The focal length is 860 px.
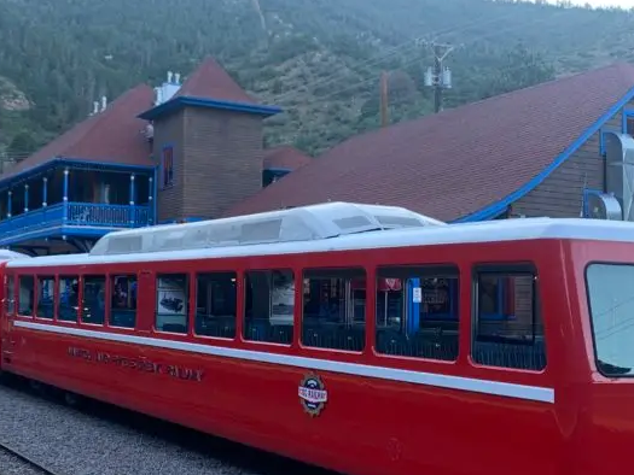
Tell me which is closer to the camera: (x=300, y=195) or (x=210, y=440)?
(x=210, y=440)

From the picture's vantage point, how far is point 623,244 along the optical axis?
252 inches

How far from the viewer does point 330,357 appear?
7.99 m

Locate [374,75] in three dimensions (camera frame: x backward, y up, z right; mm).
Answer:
(-74406, 13864, 4830)

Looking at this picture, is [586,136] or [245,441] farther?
[586,136]

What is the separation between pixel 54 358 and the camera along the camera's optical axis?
13905mm

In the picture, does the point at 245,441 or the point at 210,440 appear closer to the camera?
the point at 245,441

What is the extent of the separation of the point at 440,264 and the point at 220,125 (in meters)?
22.6

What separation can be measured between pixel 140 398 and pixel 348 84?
220 ft

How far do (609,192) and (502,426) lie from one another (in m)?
13.2

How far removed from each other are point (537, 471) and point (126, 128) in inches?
1104

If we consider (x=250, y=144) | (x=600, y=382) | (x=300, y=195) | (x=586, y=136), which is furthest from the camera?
(x=250, y=144)

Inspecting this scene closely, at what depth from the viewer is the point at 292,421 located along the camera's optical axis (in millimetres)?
8439

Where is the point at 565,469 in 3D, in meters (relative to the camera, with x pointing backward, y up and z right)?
(-5.86, -1.54, 1.63)

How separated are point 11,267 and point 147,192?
15.2m

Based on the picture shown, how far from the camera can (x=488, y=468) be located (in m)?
6.38

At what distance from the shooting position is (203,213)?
28221 mm

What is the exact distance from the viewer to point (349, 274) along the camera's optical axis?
7.87 metres

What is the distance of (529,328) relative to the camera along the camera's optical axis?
6.32 m

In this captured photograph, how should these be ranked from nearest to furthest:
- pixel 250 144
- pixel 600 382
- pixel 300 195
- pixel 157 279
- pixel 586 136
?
1. pixel 600 382
2. pixel 157 279
3. pixel 586 136
4. pixel 300 195
5. pixel 250 144

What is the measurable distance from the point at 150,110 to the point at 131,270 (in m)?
19.2

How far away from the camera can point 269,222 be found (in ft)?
31.7

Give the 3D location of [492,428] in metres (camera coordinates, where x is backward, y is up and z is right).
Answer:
(-6.39, -1.39, 1.26)
